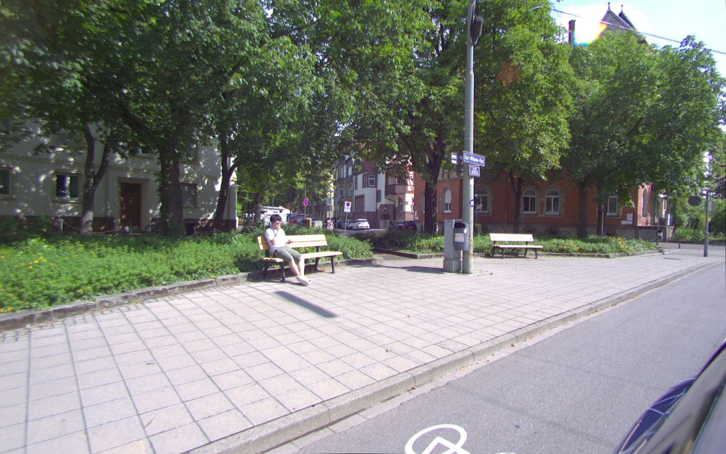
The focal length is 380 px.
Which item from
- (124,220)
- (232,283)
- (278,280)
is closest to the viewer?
(232,283)

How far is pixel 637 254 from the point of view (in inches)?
678

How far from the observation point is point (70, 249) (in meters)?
6.61

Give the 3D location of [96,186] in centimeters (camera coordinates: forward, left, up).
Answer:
(2251, 1572, 209)

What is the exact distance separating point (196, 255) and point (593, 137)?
18282mm

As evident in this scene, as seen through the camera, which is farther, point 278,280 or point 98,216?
point 98,216

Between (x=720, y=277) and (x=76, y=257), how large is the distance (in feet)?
53.5

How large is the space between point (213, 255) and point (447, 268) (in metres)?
5.78

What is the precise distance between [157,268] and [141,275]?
0.97 ft

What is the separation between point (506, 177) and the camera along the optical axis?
3472 centimetres

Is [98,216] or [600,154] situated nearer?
[600,154]

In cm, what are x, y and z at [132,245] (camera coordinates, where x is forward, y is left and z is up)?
(752, 453, -44)

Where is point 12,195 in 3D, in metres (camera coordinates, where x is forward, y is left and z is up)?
(19.54, 18.00, 1.34)

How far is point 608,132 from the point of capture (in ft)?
56.8

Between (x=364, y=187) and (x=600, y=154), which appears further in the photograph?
(x=364, y=187)

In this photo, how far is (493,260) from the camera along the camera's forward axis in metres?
12.4

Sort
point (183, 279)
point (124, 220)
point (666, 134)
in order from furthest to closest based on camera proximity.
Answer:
1. point (124, 220)
2. point (666, 134)
3. point (183, 279)

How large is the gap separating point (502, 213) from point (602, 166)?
16.7 meters

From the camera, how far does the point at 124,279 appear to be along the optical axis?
5.56 meters

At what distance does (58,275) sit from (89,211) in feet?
56.7

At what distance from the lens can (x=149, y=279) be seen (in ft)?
19.5

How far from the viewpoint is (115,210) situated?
2337cm

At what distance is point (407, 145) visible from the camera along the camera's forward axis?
16630mm
